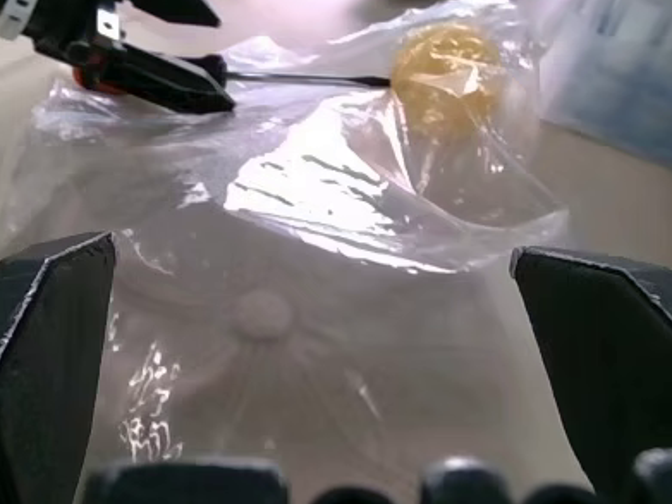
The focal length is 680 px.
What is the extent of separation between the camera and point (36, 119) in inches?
13.36

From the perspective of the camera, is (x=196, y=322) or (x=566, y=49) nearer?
(x=196, y=322)

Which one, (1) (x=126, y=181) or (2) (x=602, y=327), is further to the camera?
(1) (x=126, y=181)

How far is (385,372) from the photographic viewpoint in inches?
10.38

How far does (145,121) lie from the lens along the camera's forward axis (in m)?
0.337

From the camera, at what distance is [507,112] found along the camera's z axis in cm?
37.3

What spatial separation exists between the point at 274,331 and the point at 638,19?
266 millimetres

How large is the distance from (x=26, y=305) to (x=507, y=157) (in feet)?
1.032

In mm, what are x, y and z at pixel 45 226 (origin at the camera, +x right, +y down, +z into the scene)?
(-128, -11, 289)

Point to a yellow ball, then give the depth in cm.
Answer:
(447,73), 35.0 cm

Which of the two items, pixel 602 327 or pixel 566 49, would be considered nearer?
pixel 602 327

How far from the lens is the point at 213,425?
0.770 feet

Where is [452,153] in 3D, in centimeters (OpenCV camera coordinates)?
(5.8, -5.0, 34.7)

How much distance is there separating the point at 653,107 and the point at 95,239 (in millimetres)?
380

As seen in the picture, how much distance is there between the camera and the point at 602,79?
15.55 inches

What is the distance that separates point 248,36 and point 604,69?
0.216 meters

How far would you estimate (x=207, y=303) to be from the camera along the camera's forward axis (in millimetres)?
266

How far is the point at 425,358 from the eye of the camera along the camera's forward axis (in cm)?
26.9
